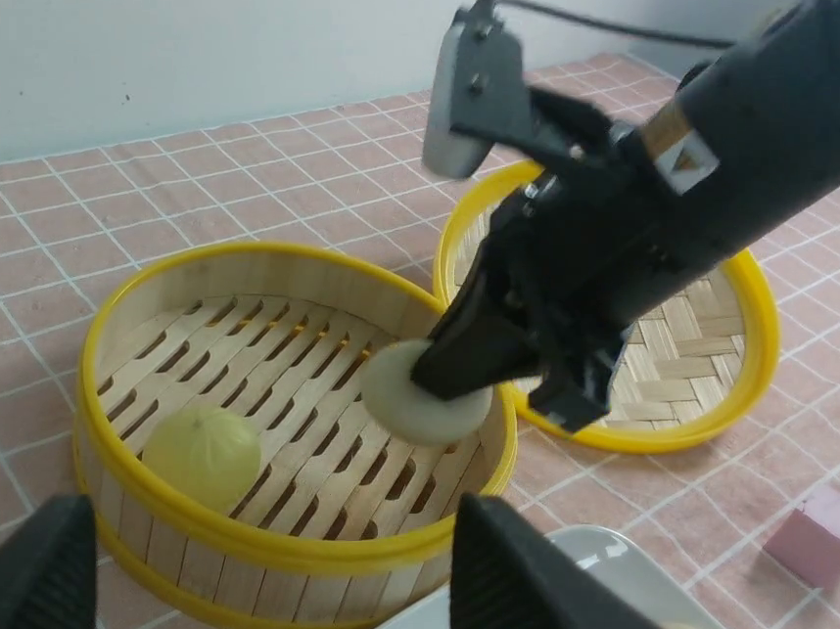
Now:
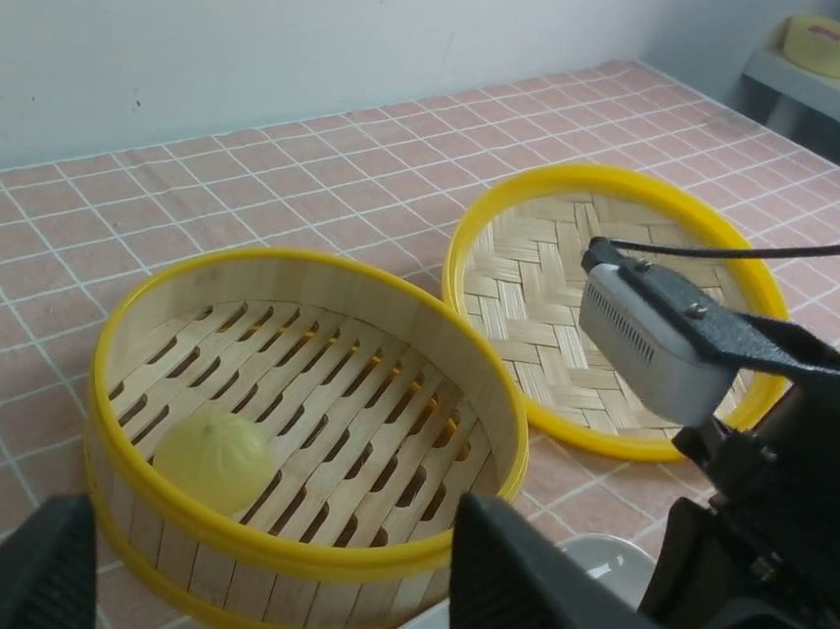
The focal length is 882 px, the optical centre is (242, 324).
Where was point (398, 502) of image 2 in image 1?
[388, 495]
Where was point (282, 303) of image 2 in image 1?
[272, 297]
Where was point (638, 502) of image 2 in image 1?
[627, 493]
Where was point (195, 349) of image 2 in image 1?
[184, 344]
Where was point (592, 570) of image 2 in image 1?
[581, 561]
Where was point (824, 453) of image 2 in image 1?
moved
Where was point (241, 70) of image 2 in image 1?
[230, 64]
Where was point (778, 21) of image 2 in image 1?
[769, 13]
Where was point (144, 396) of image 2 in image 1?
[133, 391]
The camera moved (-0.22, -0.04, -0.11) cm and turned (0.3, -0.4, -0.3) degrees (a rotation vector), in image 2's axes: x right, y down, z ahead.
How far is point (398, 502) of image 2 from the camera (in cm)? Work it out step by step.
In image 1: (388, 495)
Lens distortion: small
Without the rotation = (388, 495) rotated by (-0.3, 0.4, 0.3) degrees = (394, 501)
Disparity in x = 394 - 398 = -4 px, too small to triangulate
Depth ≈ 42.0 cm
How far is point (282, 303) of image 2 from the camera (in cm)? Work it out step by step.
In image 1: (272, 297)
Lens distortion: small
Without the rotation = (272, 297) rotated by (-0.3, 0.4, 0.3) degrees = (278, 302)
Disparity in x = 278 - 282 = -4 px, too small to triangulate
Depth ≈ 51.8 cm
